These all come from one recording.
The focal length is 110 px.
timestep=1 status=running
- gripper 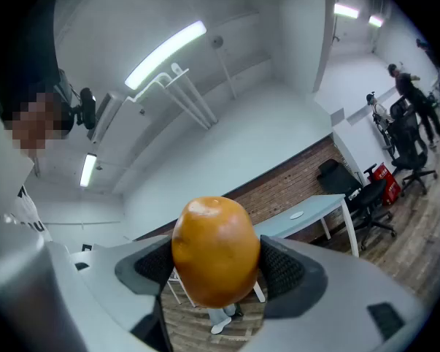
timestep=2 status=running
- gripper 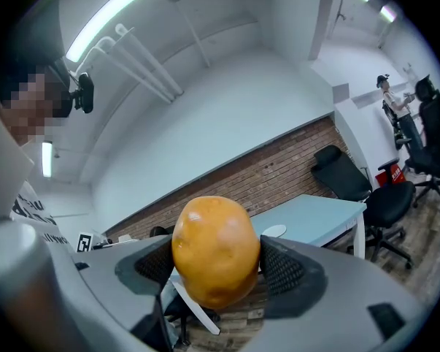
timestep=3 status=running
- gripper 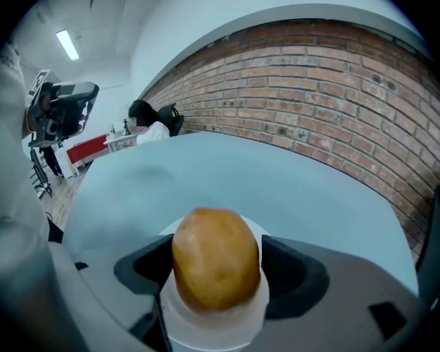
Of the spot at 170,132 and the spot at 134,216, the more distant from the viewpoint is the spot at 170,132.
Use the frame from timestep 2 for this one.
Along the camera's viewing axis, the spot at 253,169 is 1.2 m out.
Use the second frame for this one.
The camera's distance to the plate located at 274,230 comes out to 0.6 m.
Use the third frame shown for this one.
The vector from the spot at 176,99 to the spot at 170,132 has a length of 0.6 m.
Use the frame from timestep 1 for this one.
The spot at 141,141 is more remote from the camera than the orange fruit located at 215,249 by 2.2 m.
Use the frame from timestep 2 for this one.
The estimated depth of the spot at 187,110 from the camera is 1.4 m.
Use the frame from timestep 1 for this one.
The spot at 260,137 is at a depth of 1.8 m.
